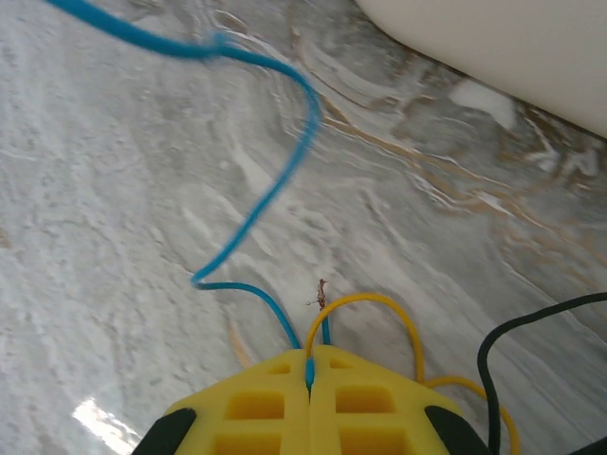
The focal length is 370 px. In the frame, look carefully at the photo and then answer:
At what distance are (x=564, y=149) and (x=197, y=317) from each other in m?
0.124

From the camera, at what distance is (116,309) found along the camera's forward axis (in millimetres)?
109

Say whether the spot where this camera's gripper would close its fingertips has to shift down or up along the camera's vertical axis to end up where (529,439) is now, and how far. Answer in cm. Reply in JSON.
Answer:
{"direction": "down", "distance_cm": 1.9}

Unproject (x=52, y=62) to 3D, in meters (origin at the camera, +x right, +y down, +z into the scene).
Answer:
(-0.093, -0.061, 0.135)

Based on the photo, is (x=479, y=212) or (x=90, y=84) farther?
(x=90, y=84)

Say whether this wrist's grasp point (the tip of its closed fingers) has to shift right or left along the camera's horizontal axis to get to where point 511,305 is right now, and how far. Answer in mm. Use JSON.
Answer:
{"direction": "right", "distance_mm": 57}

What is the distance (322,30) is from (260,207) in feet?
0.228

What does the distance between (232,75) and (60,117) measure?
6.2cm

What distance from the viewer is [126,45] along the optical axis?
5.33 inches

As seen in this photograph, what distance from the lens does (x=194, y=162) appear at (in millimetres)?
121

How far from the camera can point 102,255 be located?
11.4 centimetres

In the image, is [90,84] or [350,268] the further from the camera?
[90,84]

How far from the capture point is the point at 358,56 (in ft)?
0.422

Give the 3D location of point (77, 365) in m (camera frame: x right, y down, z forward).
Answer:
(-0.066, 0.040, 0.106)

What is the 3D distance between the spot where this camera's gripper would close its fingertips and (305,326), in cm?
1.4

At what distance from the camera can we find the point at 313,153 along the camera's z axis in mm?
120

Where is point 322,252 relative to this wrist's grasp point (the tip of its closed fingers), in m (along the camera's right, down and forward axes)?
(0.004, -0.028, 0.017)

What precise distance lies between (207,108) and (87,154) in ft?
0.141

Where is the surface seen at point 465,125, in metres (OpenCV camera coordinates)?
(0.052, -0.033, 0.119)

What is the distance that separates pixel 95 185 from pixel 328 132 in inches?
3.09

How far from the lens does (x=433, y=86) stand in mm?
124

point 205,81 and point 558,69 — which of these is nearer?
point 558,69

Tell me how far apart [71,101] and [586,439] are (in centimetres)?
18.7

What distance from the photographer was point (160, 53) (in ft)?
0.438

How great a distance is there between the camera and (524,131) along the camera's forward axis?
0.385 feet
